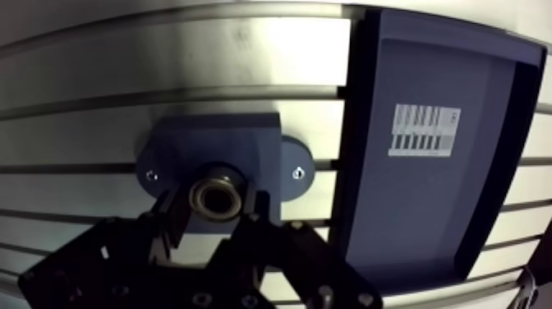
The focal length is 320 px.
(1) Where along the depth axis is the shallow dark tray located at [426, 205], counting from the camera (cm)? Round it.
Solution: 22 cm
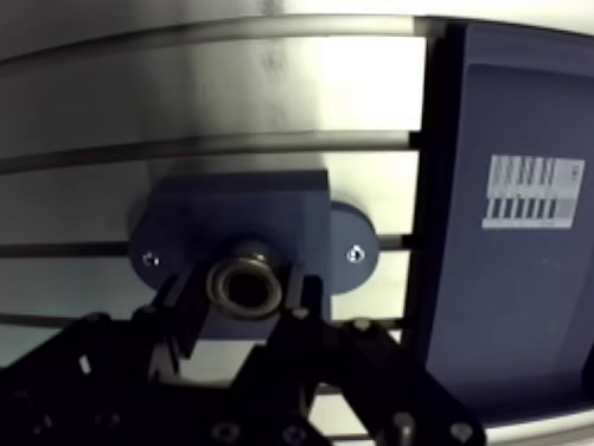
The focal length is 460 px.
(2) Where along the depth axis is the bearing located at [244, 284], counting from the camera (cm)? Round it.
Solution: 18 cm
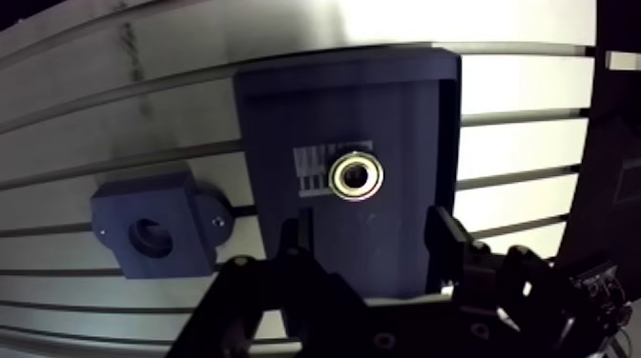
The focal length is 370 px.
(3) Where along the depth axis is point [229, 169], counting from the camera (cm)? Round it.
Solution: 24 cm
